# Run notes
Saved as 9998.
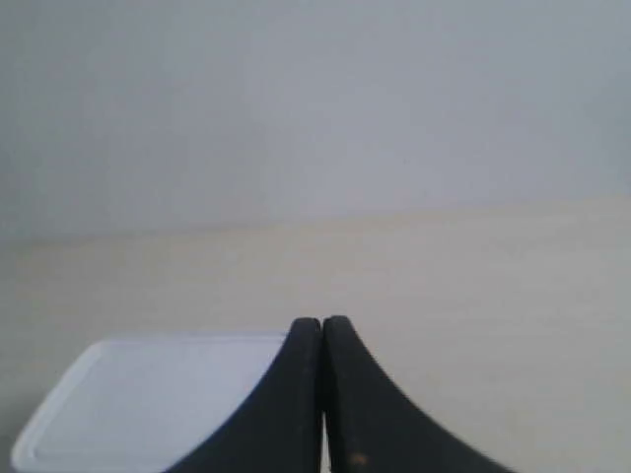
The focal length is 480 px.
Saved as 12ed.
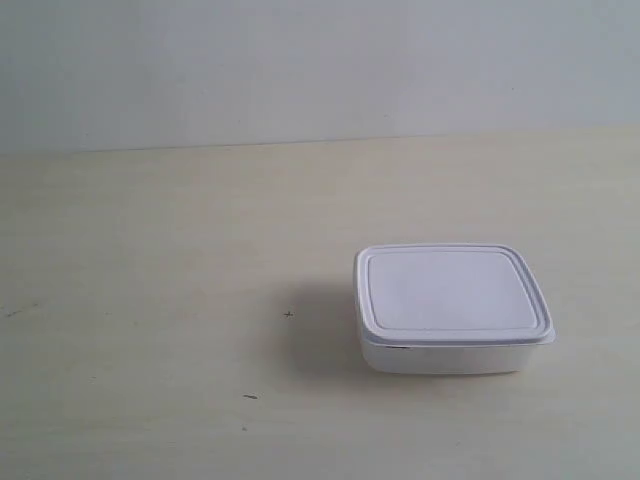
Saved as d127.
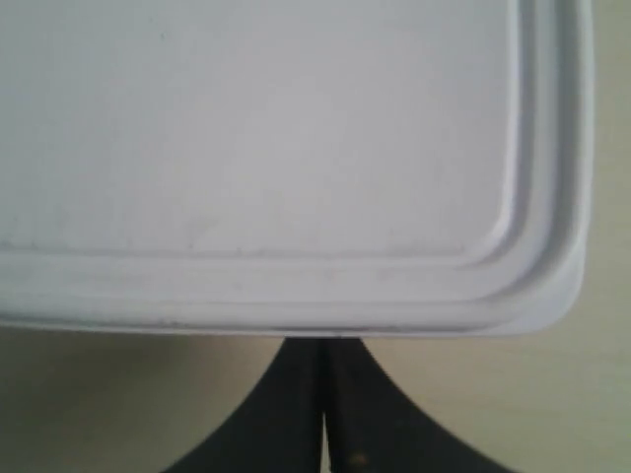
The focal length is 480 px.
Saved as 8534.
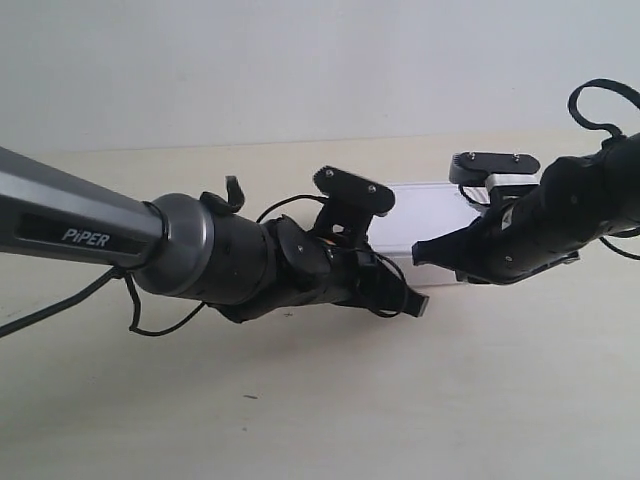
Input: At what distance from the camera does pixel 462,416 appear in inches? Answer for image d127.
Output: 5.7 inches.
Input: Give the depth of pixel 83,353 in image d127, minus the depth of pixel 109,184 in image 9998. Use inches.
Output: -22.4 inches.
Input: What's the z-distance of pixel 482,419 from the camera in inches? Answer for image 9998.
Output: 14.1 inches.
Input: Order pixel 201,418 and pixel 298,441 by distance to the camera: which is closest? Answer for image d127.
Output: Pixel 298,441.
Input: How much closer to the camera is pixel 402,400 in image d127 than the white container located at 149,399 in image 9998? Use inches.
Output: 12.6 inches.
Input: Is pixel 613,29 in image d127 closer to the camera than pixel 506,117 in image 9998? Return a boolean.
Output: True
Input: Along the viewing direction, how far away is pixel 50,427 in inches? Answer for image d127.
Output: 6.3 inches.
